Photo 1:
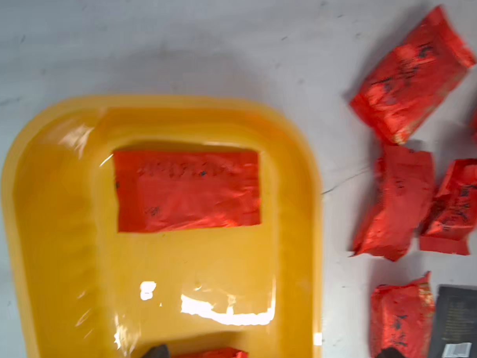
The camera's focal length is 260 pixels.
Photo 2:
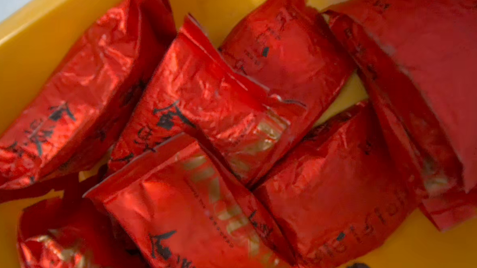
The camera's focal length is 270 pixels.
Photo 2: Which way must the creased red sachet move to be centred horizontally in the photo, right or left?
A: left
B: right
B
